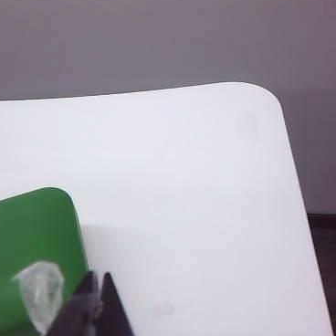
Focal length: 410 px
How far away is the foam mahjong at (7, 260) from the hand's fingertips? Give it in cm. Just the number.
17.8
